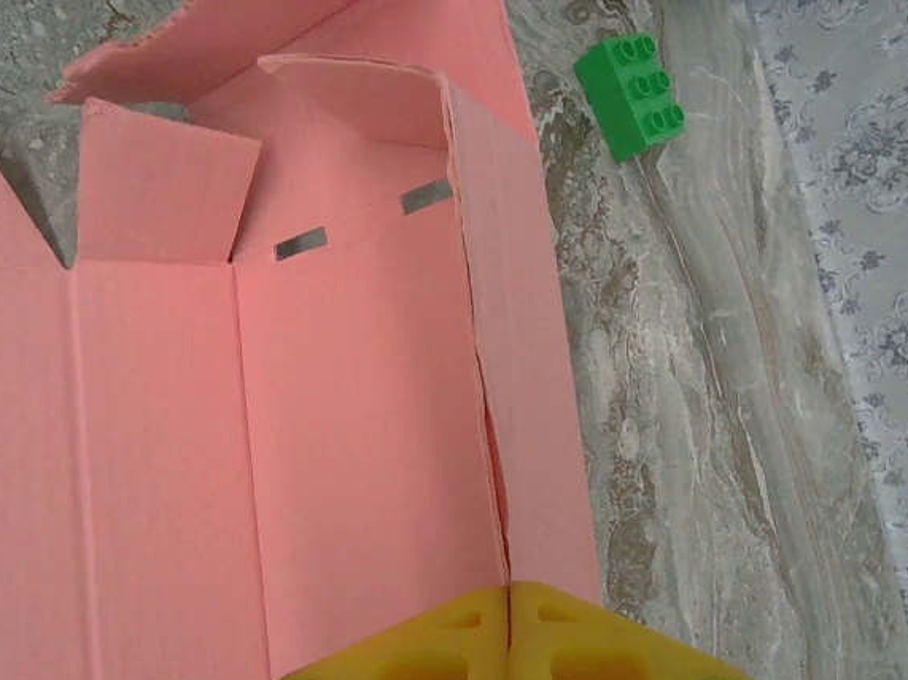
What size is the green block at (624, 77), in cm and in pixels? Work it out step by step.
Real size ≈ 4.8 cm
Edge pixels: (608, 40), (655, 145)
Apparent size = √((655 - 608)² + (145 - 40)²) = 115 px
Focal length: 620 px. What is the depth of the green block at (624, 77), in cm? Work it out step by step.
Distance = focal length · real size / apparent size = 620 · 4.8 / 115 = 25.9 cm
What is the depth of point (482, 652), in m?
0.071
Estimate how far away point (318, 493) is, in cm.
15.1
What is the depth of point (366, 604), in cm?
14.3
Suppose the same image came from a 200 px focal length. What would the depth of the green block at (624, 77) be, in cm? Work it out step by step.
Distance = focal length · real size / apparent size = 200 · 4.8 / 115 = 8.3 cm
